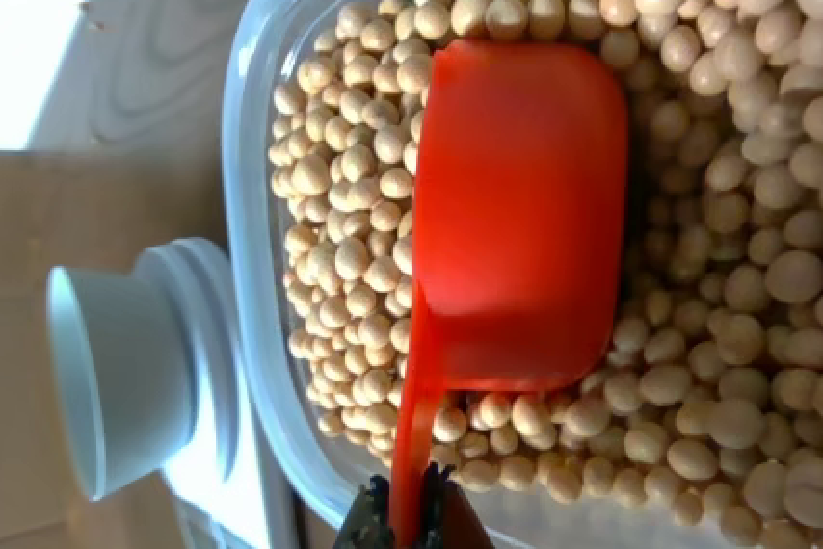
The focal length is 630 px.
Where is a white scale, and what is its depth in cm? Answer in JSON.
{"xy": [224, 474], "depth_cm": 31.4}
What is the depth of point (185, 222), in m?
0.397
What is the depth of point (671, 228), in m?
0.095
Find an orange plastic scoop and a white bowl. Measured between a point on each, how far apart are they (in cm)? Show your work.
Orange plastic scoop: at (523, 145), depth ≈ 9.1 cm
White bowl: at (116, 338), depth ≈ 27.9 cm
Difference in the image plane ≈ 14.6 cm
Depth difference = 27.9 - 9.1 = 18.8 cm
Straight-line distance = sqrt(difference in the image plane^2 + depth difference^2) = sqrt(14.6^2 + 18.8^2) = 23.8 cm
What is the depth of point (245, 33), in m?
0.132
